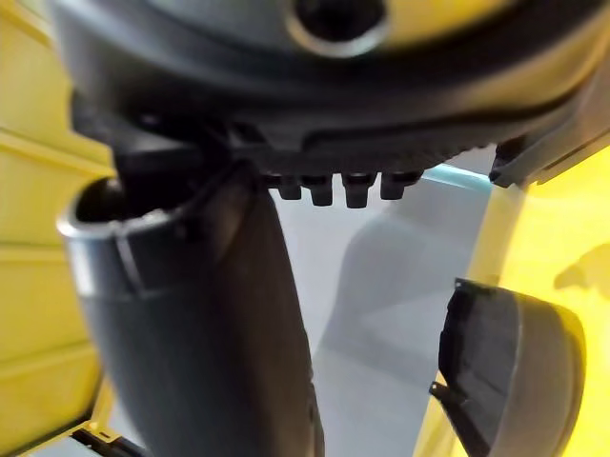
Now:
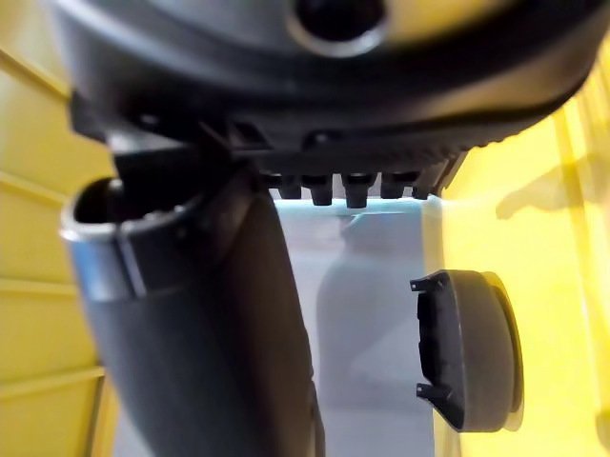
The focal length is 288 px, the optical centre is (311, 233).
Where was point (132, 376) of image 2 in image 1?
on the gripper
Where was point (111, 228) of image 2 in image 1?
on the gripper
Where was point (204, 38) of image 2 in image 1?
on the gripper
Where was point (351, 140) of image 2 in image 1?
on the gripper
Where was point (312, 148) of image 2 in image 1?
on the gripper
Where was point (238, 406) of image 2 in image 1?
on the gripper
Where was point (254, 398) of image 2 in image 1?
on the gripper
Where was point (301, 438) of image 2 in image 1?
on the gripper
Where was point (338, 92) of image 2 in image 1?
on the gripper
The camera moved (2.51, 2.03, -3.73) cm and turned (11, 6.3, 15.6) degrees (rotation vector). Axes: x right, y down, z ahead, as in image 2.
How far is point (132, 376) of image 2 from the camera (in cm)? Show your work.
Same point in image 1: it moves with the camera, so can't triangulate
Depth ≈ 5.5 cm
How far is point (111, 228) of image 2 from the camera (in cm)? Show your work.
Same point in image 1: it moves with the camera, so can't triangulate
Depth ≈ 4.7 cm
